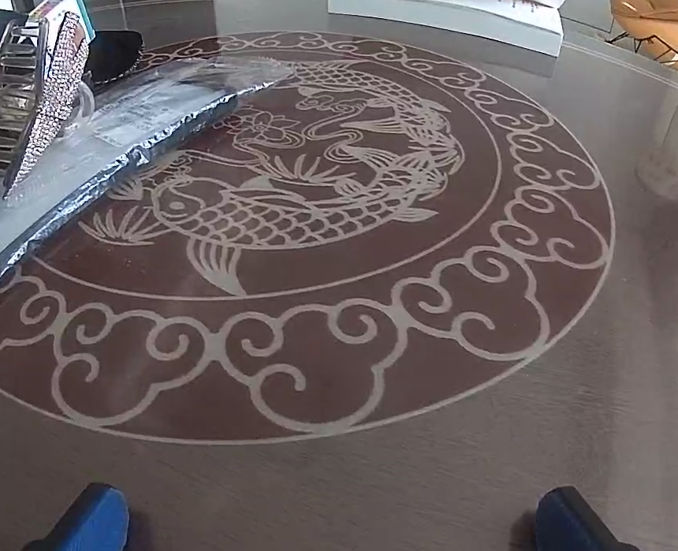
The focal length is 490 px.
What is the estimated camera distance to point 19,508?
4.03 inches

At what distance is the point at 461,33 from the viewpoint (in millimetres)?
379

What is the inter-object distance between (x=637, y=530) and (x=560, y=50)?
1.346 ft

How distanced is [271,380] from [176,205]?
3.80 inches

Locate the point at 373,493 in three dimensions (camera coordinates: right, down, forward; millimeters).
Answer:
(9, 54, 112)

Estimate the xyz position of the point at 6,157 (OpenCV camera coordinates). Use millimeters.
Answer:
(-150, -61, 181)

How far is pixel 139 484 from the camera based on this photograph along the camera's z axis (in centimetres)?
11.1

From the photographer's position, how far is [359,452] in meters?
0.120

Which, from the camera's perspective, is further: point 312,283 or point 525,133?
point 525,133

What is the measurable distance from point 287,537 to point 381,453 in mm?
33

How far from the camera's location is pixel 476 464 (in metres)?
0.118

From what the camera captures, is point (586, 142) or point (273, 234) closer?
point (273, 234)

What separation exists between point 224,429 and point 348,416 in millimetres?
34

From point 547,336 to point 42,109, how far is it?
0.222 meters

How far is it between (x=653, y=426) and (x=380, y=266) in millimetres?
107

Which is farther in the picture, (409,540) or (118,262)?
(118,262)

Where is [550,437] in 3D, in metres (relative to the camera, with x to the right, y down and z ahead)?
(0.061, 0.044, 0.123)

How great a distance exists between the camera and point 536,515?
103 millimetres

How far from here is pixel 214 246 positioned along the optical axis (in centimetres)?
17.5

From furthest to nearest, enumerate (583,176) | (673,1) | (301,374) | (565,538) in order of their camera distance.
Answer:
(673,1) → (583,176) → (301,374) → (565,538)

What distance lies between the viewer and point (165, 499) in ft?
0.357

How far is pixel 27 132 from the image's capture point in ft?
0.586

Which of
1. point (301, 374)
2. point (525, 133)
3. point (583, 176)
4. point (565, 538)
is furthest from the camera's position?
point (525, 133)
